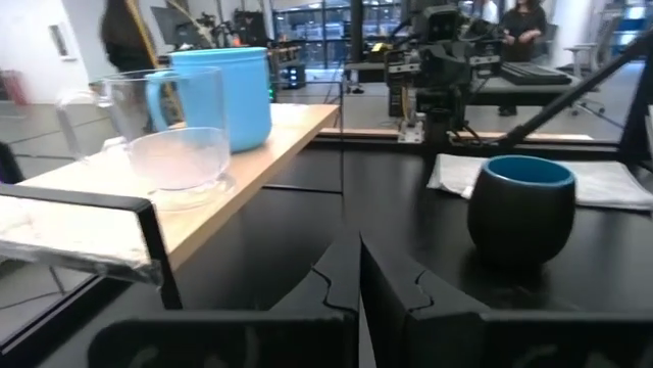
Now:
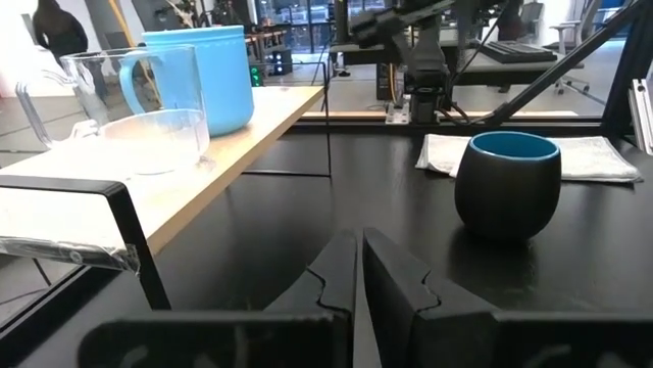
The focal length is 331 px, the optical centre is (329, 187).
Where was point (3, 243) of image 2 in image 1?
[32, 253]
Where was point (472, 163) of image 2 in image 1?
[486, 186]
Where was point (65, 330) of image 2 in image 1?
[79, 337]
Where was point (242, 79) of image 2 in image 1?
[262, 98]
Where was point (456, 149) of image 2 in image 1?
[468, 170]
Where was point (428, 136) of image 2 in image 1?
[440, 156]
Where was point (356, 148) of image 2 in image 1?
[368, 166]
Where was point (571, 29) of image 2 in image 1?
[586, 51]
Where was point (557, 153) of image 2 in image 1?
[572, 179]
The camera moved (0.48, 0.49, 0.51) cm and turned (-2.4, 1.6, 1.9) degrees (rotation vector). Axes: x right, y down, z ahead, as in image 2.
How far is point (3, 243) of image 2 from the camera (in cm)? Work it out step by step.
Match in image 1: (32, 253)
Lens distortion: small
Corrected for the turn = (32, 253) rotated by (2.4, -1.6, -1.9) degrees = (20, 250)
Disparity in x = 20 - 3 = 17 px
Pixels from centre = 20 - 329 = -309 px
Depth = (focal length * move right - pixels from centre * move ahead) / disparity = (331 * 0.48 - (-309) * 0.51) / 17 = (158.88 - (-157.59)) / 17 = 316.47 / 17 = 18.6 cm
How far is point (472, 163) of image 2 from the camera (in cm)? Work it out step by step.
Match in image 1: (486, 186)
Lens distortion: small
Corrected for the turn = (486, 186) rotated by (2.4, -1.6, -1.9) degrees = (475, 167)
Disparity in y = 167 - 163 = 4 px, too small to triangulate
Estimated depth: about 34.8 cm
